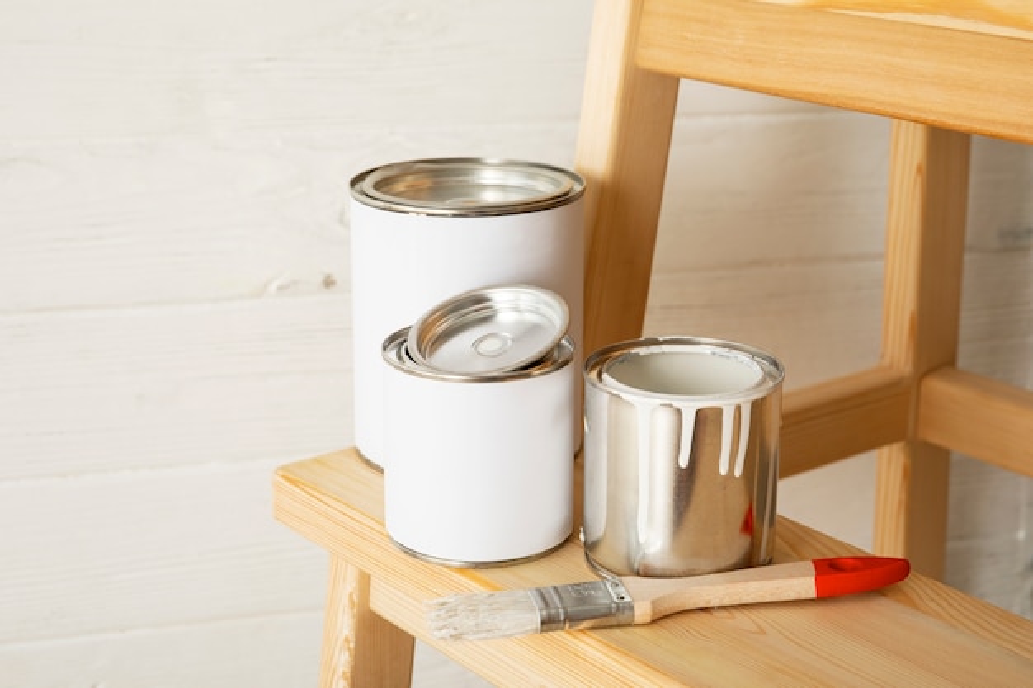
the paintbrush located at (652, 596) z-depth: 3.4 feet.
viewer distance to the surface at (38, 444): 4.9 feet.
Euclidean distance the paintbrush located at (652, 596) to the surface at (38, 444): 2.0 feet.
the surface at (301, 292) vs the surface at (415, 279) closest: The surface at (415, 279).
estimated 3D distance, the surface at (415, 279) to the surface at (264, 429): 1.4 feet.
